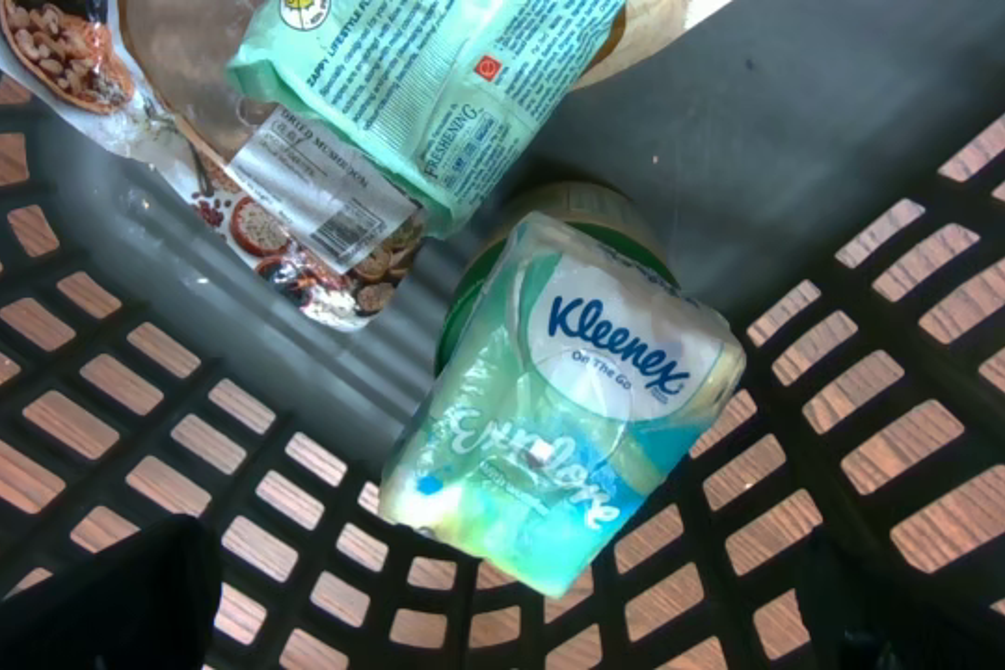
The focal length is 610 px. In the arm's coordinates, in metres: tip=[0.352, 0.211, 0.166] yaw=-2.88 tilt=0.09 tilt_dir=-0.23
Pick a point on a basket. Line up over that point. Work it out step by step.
Basket: at (103, 419)
Going straight down, the gripper lands at: (511, 439)
Offset right in the picture ≈ -0.136 m
Offset up in the picture ≈ -0.035 m (as if seen from straight overhead; perspective puts the point's pixel above the landing spot)
Picture right, in the arm's axes = (cos(yaw), sin(yaw)) = (cos(-2.88), sin(-2.88)) = (-0.966, -0.259)
Picture up, in the arm's axes = (-sin(yaw), cos(yaw)) = (0.259, -0.966)
Move = offset right · picture right + offset up · picture up = -0.136 · (-0.966, -0.259) + (-0.035) · (0.259, -0.966) = (0.122, 0.069) m
Target = tip + move = (0.352, 0.211) + (0.122, 0.069) = (0.474, 0.280) m
Distance to move = √(0.122² + 0.069²) = 0.140 m
Already lined up (within 0.02 m)? 0.140 ≥ 0.02, so no
